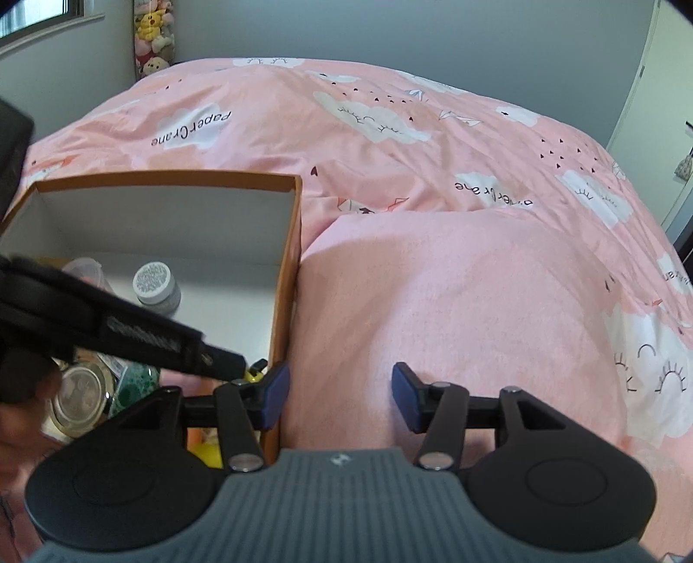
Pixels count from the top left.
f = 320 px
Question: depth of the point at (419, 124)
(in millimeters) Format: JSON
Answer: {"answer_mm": 626}

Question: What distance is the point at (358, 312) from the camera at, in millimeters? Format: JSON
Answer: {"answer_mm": 223}

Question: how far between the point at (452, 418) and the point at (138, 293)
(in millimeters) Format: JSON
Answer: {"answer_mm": 275}

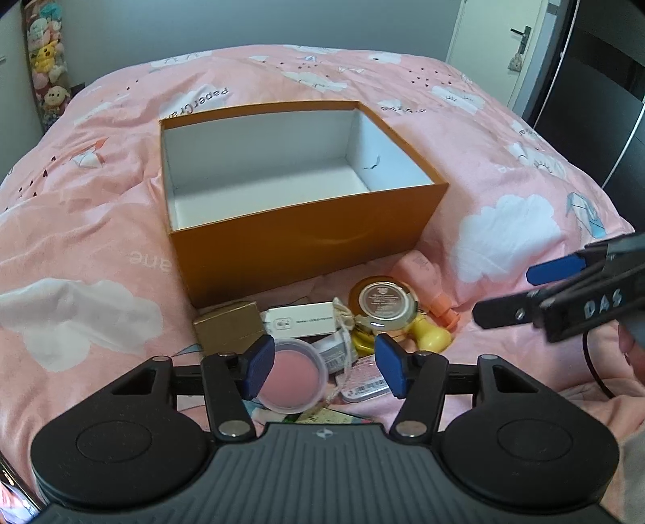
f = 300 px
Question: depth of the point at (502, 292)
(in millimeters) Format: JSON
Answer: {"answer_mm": 343}

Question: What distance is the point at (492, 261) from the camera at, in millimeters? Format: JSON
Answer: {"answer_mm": 327}

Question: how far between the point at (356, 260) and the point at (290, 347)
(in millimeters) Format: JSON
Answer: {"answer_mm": 150}

